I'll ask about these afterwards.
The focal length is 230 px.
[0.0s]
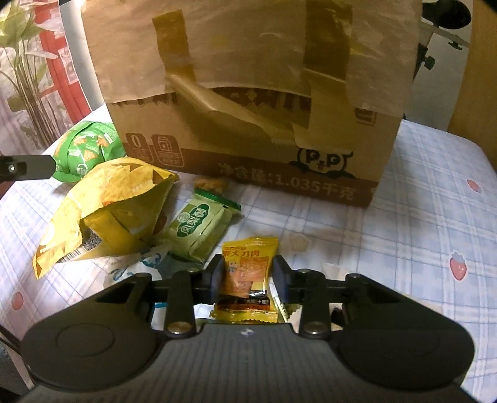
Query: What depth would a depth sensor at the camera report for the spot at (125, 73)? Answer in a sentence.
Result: The spot at (125, 73) appears at a camera distance of 17.2 cm.
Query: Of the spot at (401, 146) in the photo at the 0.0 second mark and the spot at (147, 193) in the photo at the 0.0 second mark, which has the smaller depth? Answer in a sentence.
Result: Comparing the spot at (401, 146) in the photo at the 0.0 second mark and the spot at (147, 193) in the photo at the 0.0 second mark, the smaller distance from the camera belongs to the spot at (147, 193) in the photo at the 0.0 second mark.
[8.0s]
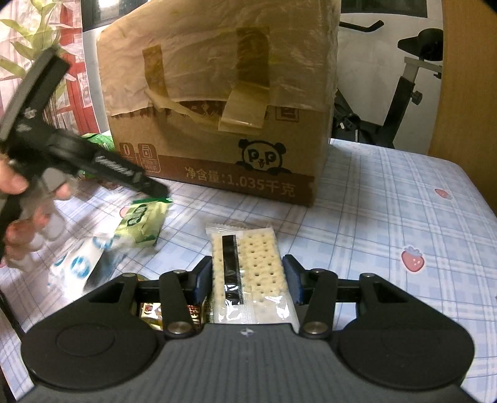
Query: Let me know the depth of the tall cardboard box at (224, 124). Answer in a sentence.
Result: The z-distance from the camera to the tall cardboard box at (224, 124) is 15.9 cm.
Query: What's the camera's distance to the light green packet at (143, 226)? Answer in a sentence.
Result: The z-distance from the camera to the light green packet at (143, 226) is 19.9 cm.
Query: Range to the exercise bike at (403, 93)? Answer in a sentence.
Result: The range from the camera to the exercise bike at (403, 93) is 64.8 cm.
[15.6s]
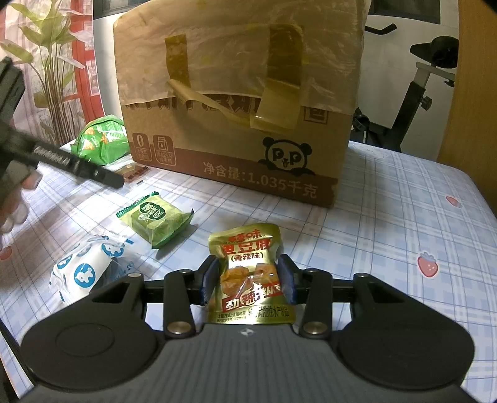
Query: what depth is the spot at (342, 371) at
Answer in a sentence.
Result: The estimated depth of the spot at (342, 371) from the camera is 3.9 cm.
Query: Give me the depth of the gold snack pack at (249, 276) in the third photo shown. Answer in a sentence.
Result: The gold snack pack at (249, 276) in the third photo shown appears at a camera distance of 12.2 cm.
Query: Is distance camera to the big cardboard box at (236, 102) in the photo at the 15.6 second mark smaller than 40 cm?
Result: yes
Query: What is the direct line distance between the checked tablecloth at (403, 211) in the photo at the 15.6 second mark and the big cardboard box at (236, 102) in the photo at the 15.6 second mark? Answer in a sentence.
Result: The direct distance between the checked tablecloth at (403, 211) in the photo at the 15.6 second mark and the big cardboard box at (236, 102) in the photo at the 15.6 second mark works out to 21.5 cm.
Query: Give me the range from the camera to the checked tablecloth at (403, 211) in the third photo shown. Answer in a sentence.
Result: The camera sees the checked tablecloth at (403, 211) in the third photo shown at a depth of 22.3 cm.
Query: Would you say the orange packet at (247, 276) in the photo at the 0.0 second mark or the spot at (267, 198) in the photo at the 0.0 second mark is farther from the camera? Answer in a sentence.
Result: Ranking the orange packet at (247, 276) in the photo at the 0.0 second mark and the spot at (267, 198) in the photo at the 0.0 second mark by depth, the farther comes out as the spot at (267, 198) in the photo at the 0.0 second mark.
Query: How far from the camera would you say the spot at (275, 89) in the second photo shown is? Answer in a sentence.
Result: The spot at (275, 89) in the second photo shown lies at roughly 17.6 cm from the camera.
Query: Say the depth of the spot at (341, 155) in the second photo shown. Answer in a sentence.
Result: The distance from the camera to the spot at (341, 155) in the second photo shown comes out to 34.1 cm.
